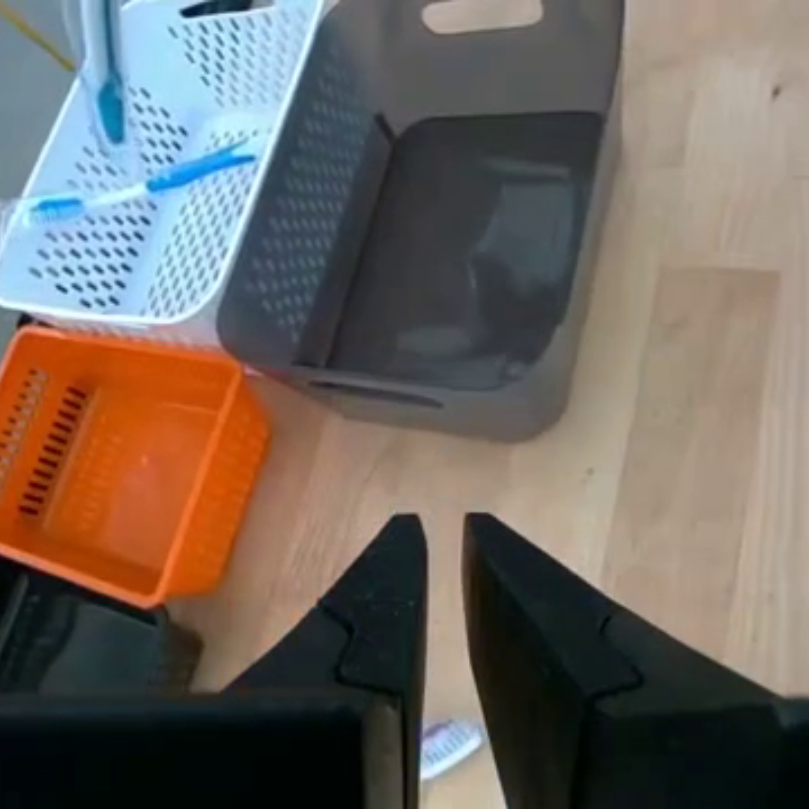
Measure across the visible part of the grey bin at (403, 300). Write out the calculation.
True size: about 14.3 cm
Opposite edges: (272, 164), (598, 231)
Apparent size = sqrt((598 - 272)^2 + (231 - 164)^2) = 333 px
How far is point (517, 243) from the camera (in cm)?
35.0
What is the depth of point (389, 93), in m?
0.375
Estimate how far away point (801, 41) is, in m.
0.330
